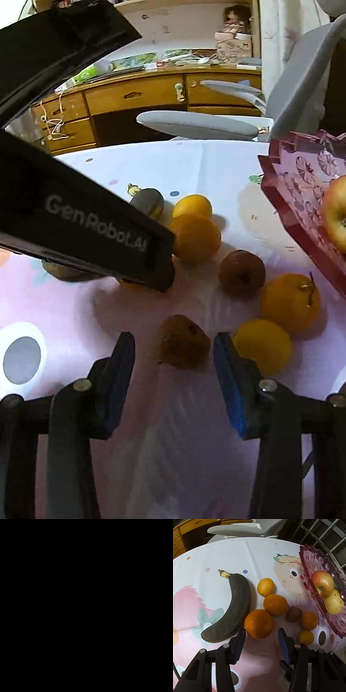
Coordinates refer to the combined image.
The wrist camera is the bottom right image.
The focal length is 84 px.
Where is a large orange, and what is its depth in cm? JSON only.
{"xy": [259, 623], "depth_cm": 10.9}
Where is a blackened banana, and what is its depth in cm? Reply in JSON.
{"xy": [233, 606], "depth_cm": 11.8}
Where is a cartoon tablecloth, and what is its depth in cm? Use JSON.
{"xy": [233, 555], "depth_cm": 17.0}
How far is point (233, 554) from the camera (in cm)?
17.1
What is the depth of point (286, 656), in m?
0.071
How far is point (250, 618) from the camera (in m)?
0.112
